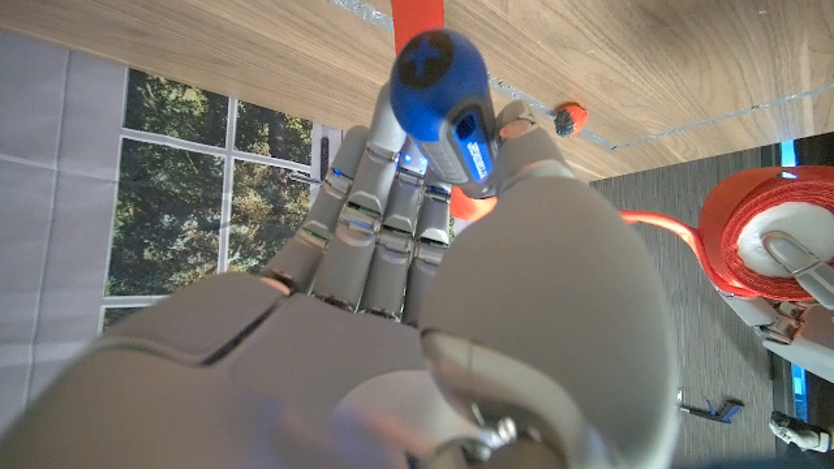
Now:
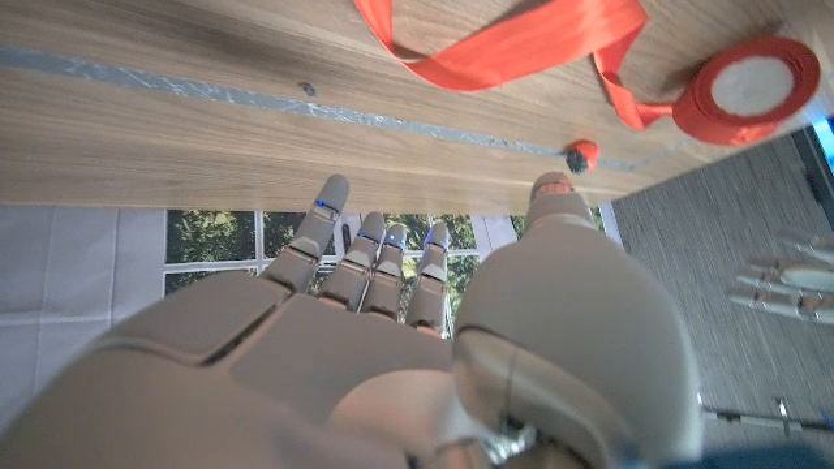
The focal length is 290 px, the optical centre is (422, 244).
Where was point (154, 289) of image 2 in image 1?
[108, 152]
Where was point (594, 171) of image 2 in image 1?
[578, 141]
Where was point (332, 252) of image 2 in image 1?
[308, 161]
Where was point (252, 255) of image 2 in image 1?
[221, 143]
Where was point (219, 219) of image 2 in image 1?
[188, 95]
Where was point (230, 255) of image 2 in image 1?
[197, 137]
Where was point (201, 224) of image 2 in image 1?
[167, 95]
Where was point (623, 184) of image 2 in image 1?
[602, 165]
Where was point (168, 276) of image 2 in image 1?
[126, 141]
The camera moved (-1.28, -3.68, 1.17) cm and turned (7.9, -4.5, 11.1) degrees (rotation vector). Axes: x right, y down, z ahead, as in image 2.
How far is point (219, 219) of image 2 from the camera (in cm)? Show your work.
Match in image 1: (188, 95)
Lens distortion: small, but non-square pixels can throw off triangulation
Depth by eye ≈ 44.6 cm
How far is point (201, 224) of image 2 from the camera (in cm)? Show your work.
Match in image 1: (167, 95)
Lens distortion: small, but non-square pixels can throw off triangulation
Depth by eye ≈ 43.2 cm
